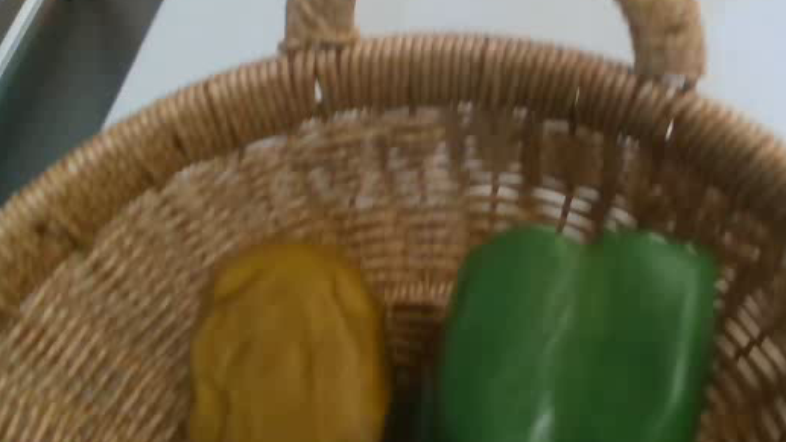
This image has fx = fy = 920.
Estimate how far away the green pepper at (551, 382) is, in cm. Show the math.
True size ≈ 6.3 cm
Edge pixels: (439, 365), (700, 405)
Apparent size = √((700 − 439)² + (405 − 365)²) = 264 px
Depth = focal length × true size / apparent size = 920 × 6.3 / 264 = 22.0 cm
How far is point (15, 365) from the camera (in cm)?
24.4
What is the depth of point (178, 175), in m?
0.26
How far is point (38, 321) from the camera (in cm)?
24.8
